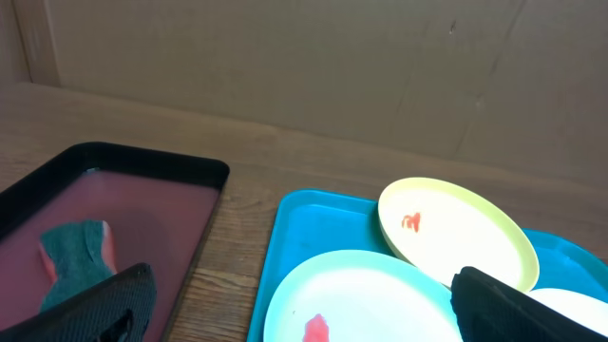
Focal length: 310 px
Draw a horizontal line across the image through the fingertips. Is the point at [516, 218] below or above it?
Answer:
Above.
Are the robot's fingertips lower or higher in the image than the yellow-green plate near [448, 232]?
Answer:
Lower.
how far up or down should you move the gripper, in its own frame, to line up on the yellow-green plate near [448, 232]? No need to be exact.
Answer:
Down 17 centimetres.
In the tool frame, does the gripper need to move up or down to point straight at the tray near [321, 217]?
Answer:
Down.
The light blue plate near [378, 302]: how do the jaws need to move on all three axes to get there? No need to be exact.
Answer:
Right 7 centimetres, down 17 centimetres, forward 13 centimetres.
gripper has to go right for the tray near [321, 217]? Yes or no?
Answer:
Yes.
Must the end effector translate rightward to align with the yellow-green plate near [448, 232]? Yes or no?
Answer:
Yes.
